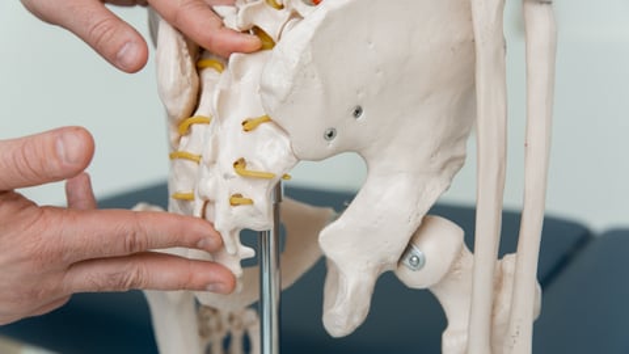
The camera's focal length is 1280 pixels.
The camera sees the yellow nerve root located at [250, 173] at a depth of 56.9 cm.
